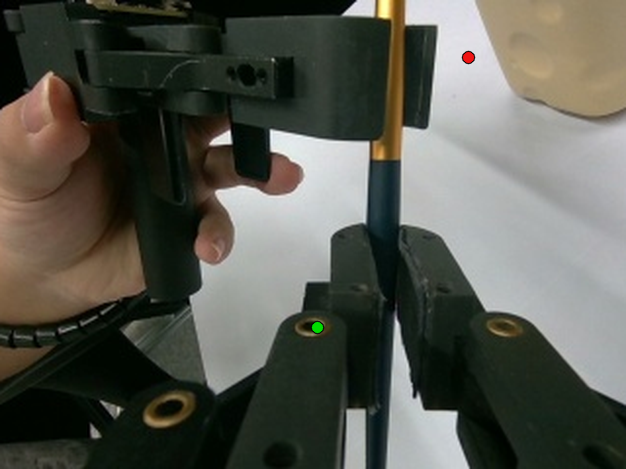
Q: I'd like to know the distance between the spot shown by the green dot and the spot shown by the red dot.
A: Best guess: 31.8 cm.
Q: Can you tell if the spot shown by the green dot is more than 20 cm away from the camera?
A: nope
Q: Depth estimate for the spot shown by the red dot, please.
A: Around 32.0 cm.
